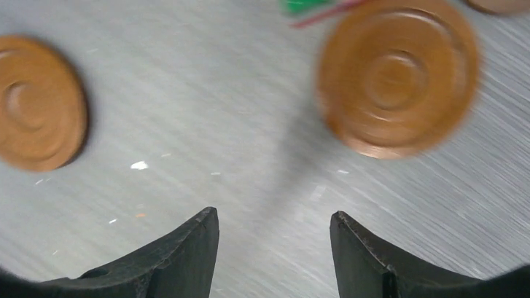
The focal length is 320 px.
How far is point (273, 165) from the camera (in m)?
0.252
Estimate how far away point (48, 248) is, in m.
0.307
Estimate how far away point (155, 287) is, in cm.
7.5
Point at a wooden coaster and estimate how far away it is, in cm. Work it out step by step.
Location: (31, 119)
Edges: (30, 38), (30, 170)
Apparent span = 170 - 38 = 132 px
Physical span ~ 10.8 cm
Depth = focal length * physical span / apparent span = 320 * 10.8 / 132 = 26.2 cm
